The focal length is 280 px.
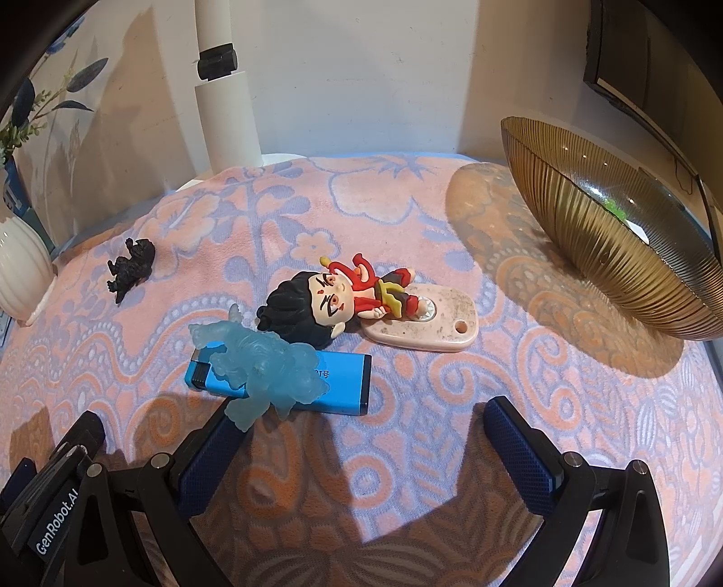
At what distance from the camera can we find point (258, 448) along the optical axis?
9.5 centimetres

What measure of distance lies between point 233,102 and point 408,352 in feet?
0.743

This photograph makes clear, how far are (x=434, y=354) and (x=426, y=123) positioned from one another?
28.5cm

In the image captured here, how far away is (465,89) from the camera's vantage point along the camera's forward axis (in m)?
0.223

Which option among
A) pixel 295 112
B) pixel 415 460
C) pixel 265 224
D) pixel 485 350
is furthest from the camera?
pixel 295 112

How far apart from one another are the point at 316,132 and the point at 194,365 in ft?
0.901

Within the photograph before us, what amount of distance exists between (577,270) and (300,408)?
197mm

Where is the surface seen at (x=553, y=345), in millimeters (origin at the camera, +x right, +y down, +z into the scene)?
(98, 14, 121)

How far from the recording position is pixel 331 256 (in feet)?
0.513

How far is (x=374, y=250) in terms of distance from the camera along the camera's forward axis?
6.31 inches

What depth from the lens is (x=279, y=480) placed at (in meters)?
0.088

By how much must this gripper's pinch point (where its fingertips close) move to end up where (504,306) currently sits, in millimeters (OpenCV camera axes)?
(74, -43, 7)

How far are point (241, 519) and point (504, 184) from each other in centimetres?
30.1

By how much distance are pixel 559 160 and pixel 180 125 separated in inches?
15.83

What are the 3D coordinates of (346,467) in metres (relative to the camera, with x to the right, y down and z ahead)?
(-0.007, 0.055, 0.093)

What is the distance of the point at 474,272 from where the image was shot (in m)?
0.151

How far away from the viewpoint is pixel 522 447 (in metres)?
0.072

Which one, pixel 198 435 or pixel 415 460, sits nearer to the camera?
pixel 198 435

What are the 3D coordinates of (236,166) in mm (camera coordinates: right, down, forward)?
(-111, -132, 196)

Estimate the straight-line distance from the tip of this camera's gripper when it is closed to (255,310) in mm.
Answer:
70

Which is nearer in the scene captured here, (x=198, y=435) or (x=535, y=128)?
(x=198, y=435)

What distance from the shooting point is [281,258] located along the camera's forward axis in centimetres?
15.3

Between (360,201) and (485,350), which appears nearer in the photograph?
(485,350)

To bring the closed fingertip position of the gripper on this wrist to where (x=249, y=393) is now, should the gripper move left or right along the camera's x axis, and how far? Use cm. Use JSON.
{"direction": "left", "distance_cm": 3.9}

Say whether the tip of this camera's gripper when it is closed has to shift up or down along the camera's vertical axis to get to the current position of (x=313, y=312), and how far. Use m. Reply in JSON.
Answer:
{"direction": "up", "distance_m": 0.039}

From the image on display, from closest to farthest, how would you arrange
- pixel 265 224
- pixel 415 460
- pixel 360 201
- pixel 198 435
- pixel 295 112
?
pixel 198 435 → pixel 415 460 → pixel 265 224 → pixel 360 201 → pixel 295 112

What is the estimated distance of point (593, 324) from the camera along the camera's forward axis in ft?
0.418
